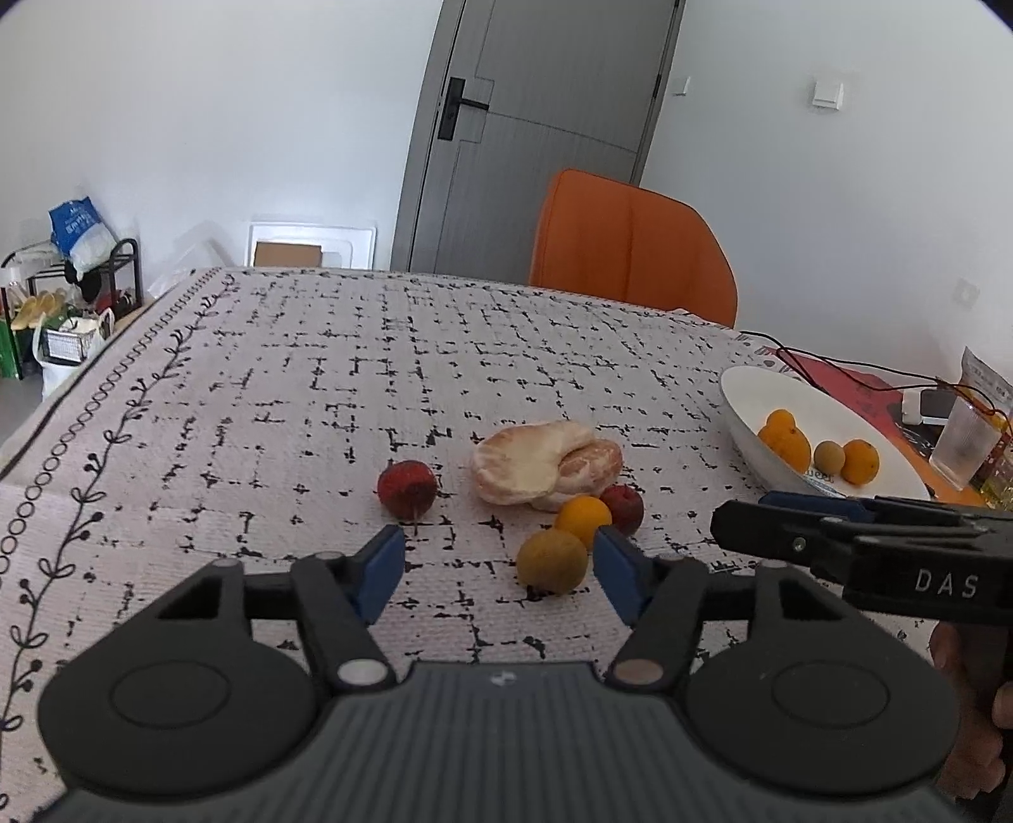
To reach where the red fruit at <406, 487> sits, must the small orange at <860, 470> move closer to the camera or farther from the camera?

Closer

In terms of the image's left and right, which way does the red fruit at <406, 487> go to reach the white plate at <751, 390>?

Right

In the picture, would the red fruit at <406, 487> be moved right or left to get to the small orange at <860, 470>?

Right

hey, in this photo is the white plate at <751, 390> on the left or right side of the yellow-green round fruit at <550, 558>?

Right

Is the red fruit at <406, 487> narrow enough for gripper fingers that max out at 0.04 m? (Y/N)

Y

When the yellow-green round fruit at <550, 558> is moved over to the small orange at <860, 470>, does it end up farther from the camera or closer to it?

Farther

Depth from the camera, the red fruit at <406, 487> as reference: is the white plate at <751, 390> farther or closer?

Farther

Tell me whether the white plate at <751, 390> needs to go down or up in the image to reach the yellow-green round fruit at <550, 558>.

Down

